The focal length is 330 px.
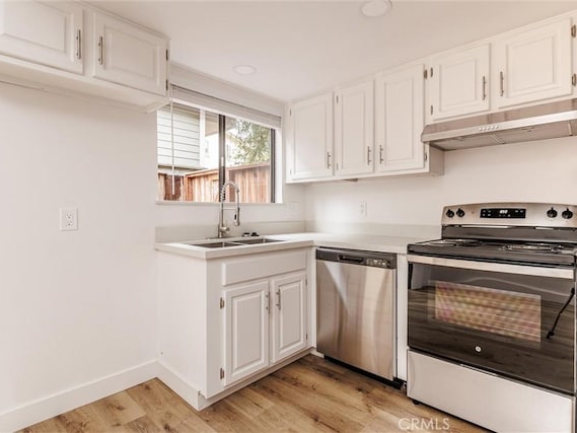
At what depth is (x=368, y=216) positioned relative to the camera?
9.57 feet

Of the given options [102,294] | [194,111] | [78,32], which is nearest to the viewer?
[78,32]

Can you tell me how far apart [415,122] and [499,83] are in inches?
20.9

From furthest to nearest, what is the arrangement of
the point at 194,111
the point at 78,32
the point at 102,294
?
the point at 194,111, the point at 102,294, the point at 78,32

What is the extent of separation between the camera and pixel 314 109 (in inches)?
115

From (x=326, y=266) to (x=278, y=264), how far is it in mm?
380

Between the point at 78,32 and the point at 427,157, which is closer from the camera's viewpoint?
the point at 78,32

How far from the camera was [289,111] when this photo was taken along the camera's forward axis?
315 cm

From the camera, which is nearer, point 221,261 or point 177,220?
point 221,261

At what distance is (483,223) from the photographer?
216 centimetres

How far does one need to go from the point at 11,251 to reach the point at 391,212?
2.53m

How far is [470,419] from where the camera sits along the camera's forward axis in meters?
1.72

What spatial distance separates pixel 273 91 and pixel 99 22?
142 cm

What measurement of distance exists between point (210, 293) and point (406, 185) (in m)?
1.76

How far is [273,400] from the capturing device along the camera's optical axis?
2.01m

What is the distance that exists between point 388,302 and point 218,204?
1498 millimetres

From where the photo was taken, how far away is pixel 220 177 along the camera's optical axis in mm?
2857

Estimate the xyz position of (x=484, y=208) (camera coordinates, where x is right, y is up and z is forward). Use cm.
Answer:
(132, 6, 217)

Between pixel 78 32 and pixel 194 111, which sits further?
pixel 194 111

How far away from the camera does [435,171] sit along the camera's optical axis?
2321 mm

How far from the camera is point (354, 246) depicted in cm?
226

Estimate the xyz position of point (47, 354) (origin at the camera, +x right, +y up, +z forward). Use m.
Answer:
(-1.34, -0.77, 1.89)

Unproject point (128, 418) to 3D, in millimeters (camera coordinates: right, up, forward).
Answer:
(-887, -1121, 1866)
